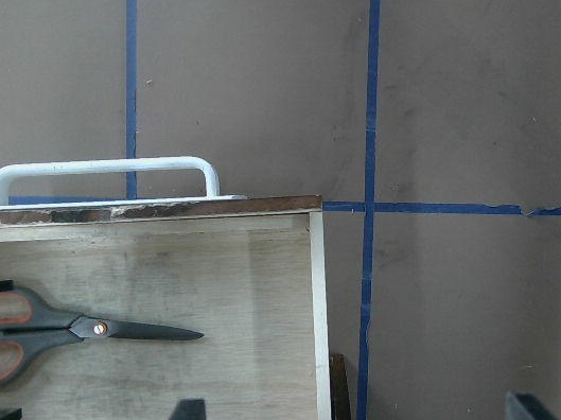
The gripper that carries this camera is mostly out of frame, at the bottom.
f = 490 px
The in-plane displacement between the gripper axis and the white bar handle seen at (6, 175) amounts to 9 inches to the left and 3 inches up.
The forward distance from the fingertips along the gripper's pointing direction to the white bar handle seen at (6, 175) is 8 inches.
